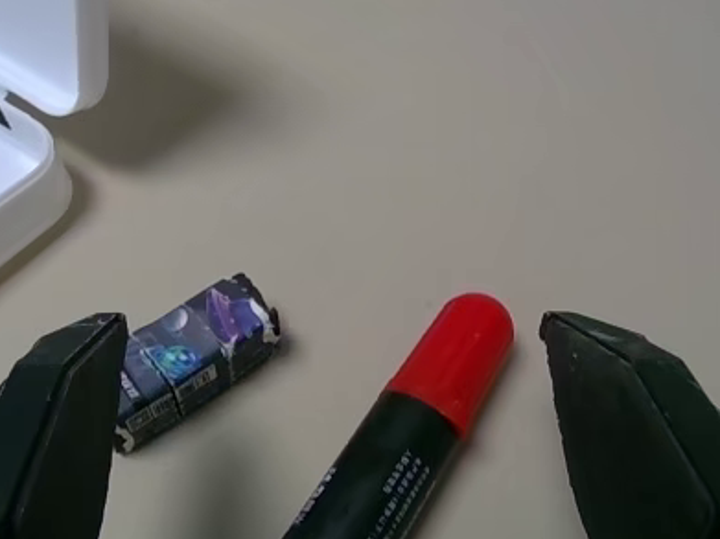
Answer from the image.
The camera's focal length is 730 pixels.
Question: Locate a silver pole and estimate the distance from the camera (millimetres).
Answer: This image doesn't seem to have a silver pole in it.

Question: distance between the spot at (363, 262) and the spot at (560, 39) (millimetres)?
Answer: I'd say 107 millimetres.

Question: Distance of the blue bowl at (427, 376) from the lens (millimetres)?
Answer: I don't see a blue bowl.

Question: how far between the spot at (212, 302) and the spot at (661, 304)
In millimetres, please.
Answer: I get 100 millimetres.

